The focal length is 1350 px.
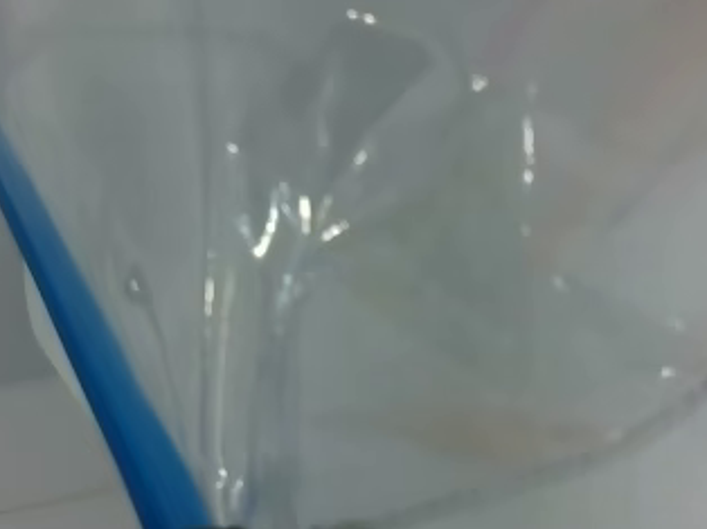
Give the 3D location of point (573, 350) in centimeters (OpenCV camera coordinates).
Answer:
(4.8, 1.9, 30.3)

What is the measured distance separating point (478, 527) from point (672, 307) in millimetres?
101

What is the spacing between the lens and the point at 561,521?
0.318m

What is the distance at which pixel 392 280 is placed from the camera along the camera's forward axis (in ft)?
1.103

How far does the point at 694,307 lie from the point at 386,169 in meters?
0.094

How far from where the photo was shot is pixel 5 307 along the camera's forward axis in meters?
0.942

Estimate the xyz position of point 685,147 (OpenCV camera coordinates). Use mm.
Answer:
(63, -22, 271)

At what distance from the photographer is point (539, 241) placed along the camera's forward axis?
0.309 meters

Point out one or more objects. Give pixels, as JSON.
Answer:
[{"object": "blue strip", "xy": [57, 275]}, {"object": "clear film", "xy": [451, 183]}]

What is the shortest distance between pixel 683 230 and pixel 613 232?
0.019 m

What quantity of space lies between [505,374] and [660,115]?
74mm

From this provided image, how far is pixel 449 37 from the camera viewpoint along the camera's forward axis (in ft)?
1.077

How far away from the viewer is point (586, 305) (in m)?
0.299

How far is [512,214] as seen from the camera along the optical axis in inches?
12.39

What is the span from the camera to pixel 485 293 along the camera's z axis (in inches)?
12.65
